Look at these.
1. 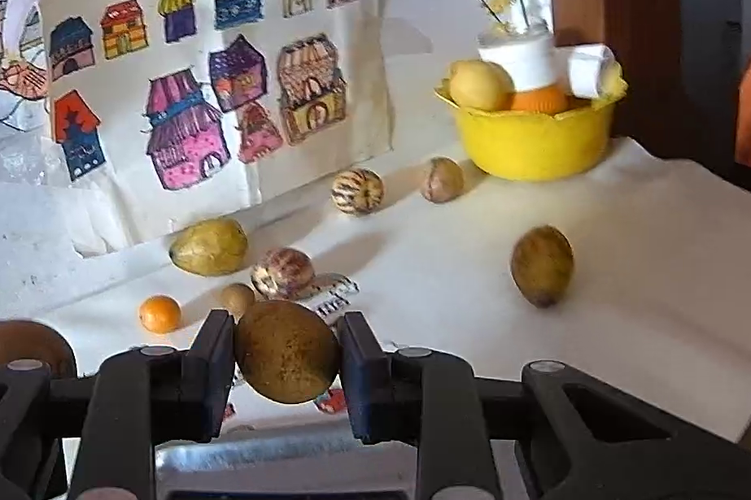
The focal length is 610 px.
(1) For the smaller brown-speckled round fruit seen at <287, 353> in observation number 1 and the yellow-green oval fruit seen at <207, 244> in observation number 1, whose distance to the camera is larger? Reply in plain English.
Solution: The yellow-green oval fruit is the more distant one.
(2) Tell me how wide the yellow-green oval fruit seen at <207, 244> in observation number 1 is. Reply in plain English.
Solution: Roughly 7.5 cm.
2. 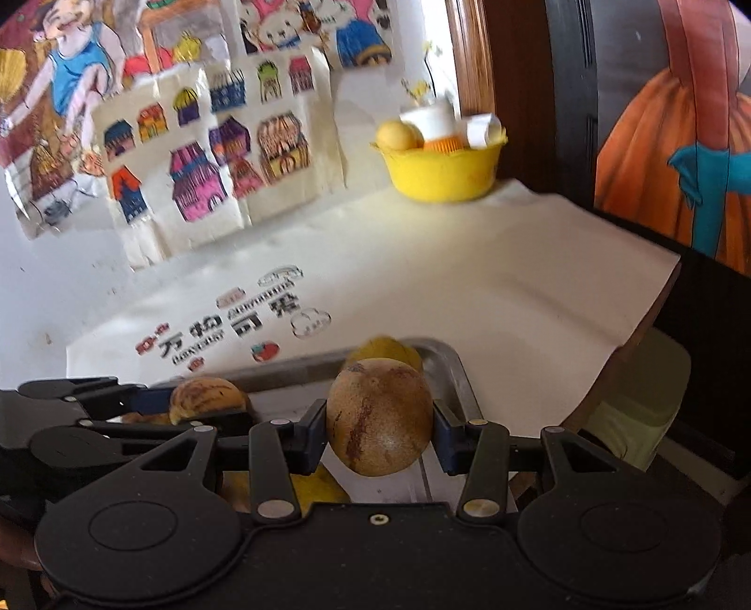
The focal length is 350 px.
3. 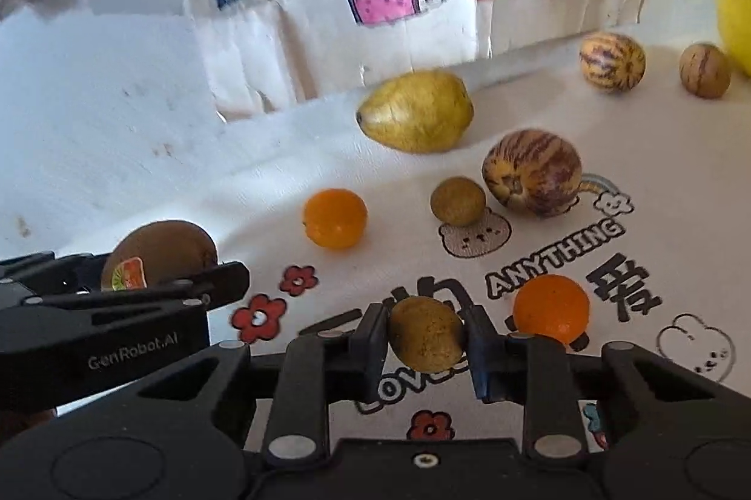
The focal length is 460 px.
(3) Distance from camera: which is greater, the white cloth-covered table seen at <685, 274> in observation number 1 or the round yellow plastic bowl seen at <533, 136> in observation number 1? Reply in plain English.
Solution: The round yellow plastic bowl.
